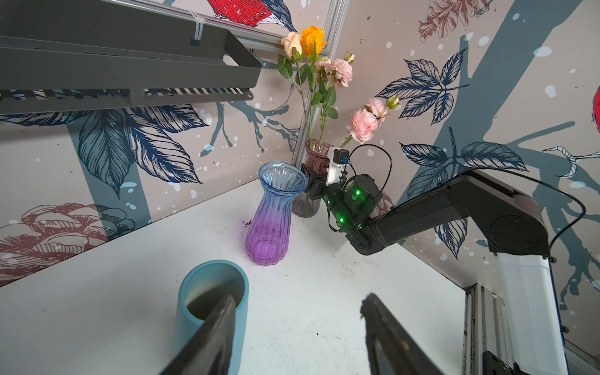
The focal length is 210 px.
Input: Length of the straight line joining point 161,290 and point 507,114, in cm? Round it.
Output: 83 cm
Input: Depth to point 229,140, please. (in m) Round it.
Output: 0.62 m
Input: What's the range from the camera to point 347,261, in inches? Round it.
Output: 23 in
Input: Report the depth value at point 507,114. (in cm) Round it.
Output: 48 cm
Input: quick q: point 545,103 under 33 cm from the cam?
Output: no
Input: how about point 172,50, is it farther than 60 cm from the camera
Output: no
